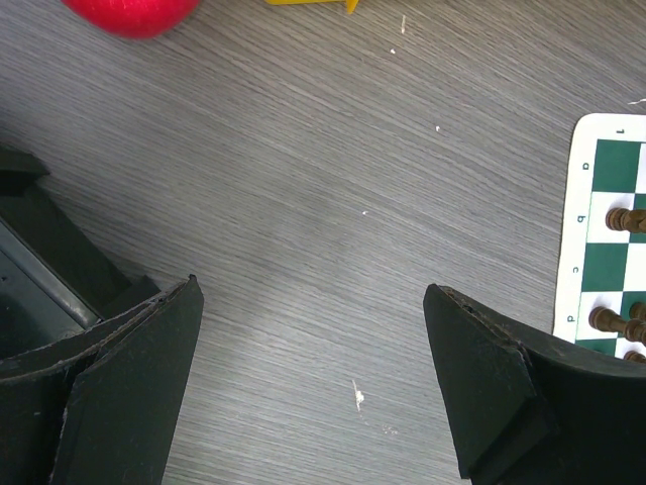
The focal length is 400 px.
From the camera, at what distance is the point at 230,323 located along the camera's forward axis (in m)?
0.250

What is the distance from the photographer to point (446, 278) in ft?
0.890

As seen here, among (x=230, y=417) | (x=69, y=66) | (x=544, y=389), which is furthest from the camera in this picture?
(x=230, y=417)

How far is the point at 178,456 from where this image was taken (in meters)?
0.256

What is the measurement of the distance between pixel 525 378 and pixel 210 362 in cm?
21.2

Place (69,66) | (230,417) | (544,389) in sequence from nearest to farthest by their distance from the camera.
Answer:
(544,389) → (69,66) → (230,417)

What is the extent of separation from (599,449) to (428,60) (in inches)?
9.49

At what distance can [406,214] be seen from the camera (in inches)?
10.25

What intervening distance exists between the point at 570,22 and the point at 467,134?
104 millimetres

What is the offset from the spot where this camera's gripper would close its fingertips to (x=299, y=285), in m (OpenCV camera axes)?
(-0.012, 0.008, 0.105)

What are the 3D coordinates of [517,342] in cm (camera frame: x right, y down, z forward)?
(4.2, 2.1, 8.6)

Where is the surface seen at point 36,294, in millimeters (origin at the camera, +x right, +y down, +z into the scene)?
(-166, 29, 227)

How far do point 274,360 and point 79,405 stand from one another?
0.190 metres

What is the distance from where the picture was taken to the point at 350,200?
0.829ft

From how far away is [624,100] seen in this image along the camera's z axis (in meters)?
0.277

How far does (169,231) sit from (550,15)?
0.283m

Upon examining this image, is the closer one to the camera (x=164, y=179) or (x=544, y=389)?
(x=544, y=389)

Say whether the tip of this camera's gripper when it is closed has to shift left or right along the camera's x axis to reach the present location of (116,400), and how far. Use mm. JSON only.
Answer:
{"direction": "left", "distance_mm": 43}

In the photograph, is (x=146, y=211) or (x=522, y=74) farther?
(x=522, y=74)

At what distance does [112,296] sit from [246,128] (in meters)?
0.119

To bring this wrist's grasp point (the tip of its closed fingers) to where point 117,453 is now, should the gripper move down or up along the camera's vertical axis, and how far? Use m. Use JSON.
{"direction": "down", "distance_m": 0.029}

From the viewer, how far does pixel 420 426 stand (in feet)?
0.929

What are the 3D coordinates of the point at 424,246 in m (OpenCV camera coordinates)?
(0.067, 0.001, 0.265)

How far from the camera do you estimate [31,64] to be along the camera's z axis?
21.3 centimetres

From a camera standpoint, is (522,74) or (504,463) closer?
(504,463)

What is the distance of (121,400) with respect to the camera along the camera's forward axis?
0.090 metres

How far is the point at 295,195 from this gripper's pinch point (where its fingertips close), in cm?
11.0
